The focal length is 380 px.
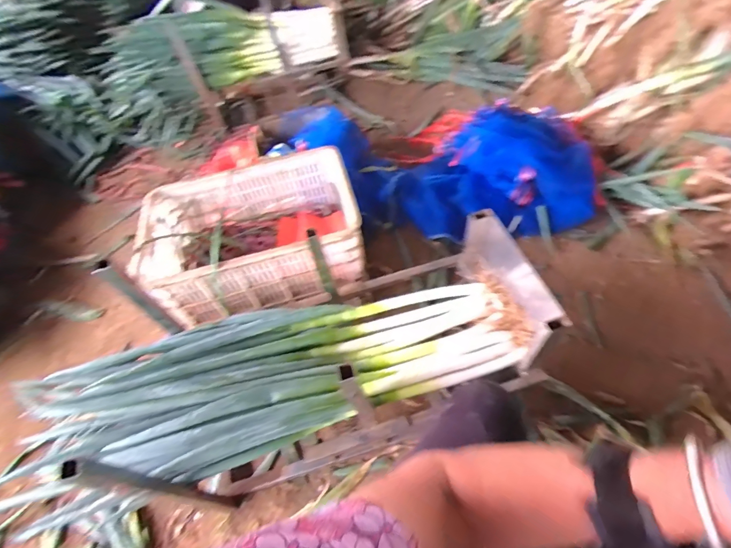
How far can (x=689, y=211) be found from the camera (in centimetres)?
102.1

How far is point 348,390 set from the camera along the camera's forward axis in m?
0.674

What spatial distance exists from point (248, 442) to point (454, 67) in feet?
5.668

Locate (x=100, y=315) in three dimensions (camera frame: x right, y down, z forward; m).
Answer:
(-0.837, 0.134, 1.244)

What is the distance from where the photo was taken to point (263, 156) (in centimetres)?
125.7

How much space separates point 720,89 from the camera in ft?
3.235

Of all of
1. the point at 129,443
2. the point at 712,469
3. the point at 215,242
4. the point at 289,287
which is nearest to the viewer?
the point at 712,469

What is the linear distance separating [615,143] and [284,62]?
1.276 metres

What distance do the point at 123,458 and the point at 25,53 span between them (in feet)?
6.201

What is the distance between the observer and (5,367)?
1143mm

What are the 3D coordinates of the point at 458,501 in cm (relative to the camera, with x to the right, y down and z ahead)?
(6.8, 16.7, 27.3)

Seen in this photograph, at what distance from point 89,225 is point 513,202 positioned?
154.9cm

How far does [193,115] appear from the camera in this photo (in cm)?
169.6

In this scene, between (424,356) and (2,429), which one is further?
(2,429)

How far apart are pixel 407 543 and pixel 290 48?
1758mm

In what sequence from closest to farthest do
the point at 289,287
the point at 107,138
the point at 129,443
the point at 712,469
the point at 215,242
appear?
the point at 712,469
the point at 129,443
the point at 215,242
the point at 289,287
the point at 107,138

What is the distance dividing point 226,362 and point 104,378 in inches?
10.52

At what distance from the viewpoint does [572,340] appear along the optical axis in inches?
36.19

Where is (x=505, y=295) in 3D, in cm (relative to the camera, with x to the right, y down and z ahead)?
(29.2, 4.5, 78.3)

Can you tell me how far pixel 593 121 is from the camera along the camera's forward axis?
4.163ft

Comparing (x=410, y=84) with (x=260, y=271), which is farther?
(x=410, y=84)

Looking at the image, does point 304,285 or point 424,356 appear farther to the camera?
point 304,285

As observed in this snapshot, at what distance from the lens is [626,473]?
224 millimetres
